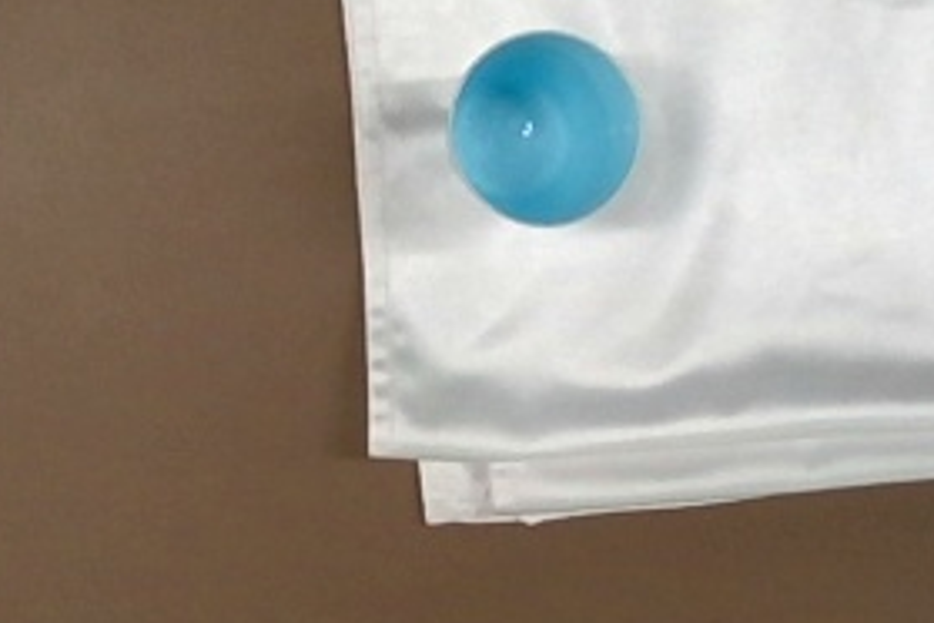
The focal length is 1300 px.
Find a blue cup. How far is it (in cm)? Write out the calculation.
Pixel: (540, 125)
Opposite edges: (478, 194), (611, 61)
Apparent size = √((611 - 478)² + (194 - 61)²) = 188 px
Physical size ≈ 7.3 cm
Distance = focal length × physical size / apparent size = 1300 × 7.3 / 188 = 50.5 cm
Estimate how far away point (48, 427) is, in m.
0.611
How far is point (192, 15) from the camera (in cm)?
59.0
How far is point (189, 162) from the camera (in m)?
0.597
